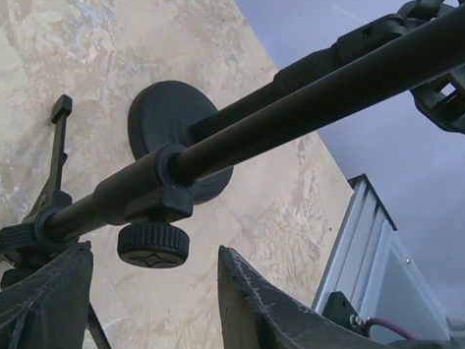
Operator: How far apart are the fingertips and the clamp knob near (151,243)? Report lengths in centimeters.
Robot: The gap between the jaw tips and the clamp knob near (151,243) is about 2.8 cm.
